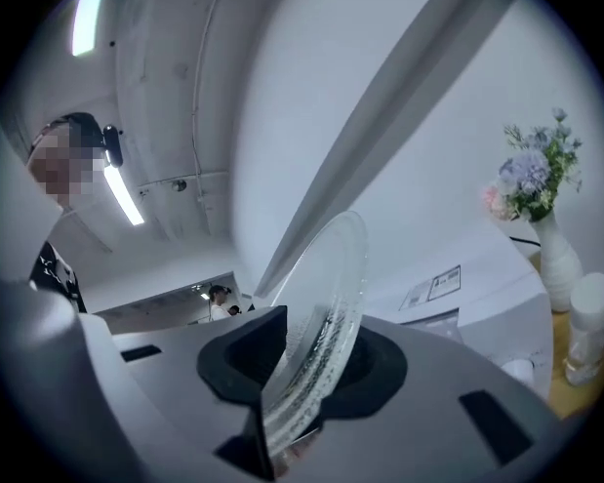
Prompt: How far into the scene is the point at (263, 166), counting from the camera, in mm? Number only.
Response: 1023

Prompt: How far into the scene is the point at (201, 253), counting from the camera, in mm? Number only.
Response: 2945

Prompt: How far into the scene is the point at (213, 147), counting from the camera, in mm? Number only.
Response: 1640

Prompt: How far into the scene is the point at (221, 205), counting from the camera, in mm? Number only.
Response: 2656

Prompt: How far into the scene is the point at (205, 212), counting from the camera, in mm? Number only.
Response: 2605

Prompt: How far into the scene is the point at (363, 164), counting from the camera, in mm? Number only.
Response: 571

